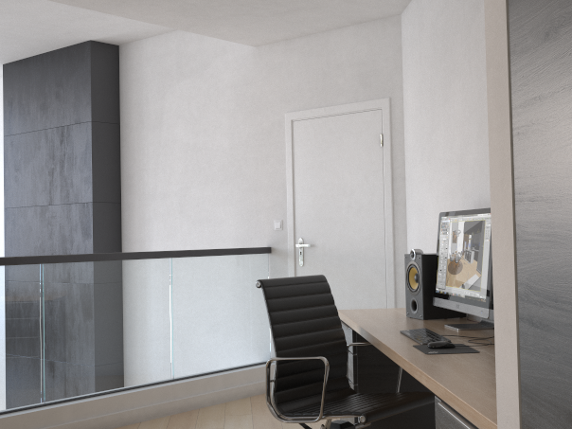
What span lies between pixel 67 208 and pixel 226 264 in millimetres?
2302

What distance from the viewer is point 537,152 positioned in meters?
1.59

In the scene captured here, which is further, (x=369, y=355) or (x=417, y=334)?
(x=369, y=355)

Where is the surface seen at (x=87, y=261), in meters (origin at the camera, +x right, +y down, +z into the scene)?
(-1.25, 0.30, 5.31)

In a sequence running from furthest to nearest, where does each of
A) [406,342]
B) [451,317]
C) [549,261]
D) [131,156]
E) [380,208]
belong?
[131,156] > [380,208] > [451,317] > [406,342] > [549,261]

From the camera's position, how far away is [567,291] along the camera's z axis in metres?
1.46

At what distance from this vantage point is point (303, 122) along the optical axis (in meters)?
6.37

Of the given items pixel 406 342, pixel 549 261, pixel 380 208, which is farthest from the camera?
pixel 380 208

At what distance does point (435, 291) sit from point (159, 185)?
388 cm

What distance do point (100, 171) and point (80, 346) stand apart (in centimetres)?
272

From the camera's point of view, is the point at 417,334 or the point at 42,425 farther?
the point at 42,425

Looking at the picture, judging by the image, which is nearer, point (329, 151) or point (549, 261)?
point (549, 261)

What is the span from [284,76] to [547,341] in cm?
514

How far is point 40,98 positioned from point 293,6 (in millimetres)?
3597

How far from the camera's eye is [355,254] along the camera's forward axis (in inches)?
238

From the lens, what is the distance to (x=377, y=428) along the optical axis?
167 inches

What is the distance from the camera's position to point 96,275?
538 cm

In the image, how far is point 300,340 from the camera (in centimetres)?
378

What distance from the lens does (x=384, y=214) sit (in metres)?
5.87

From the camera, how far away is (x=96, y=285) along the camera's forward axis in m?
5.38

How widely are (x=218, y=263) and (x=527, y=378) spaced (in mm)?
4614

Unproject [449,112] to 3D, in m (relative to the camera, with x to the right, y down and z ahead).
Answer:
(0.89, -0.56, 4.55)

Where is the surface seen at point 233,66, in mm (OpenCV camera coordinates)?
(-430, -1211, 6877)
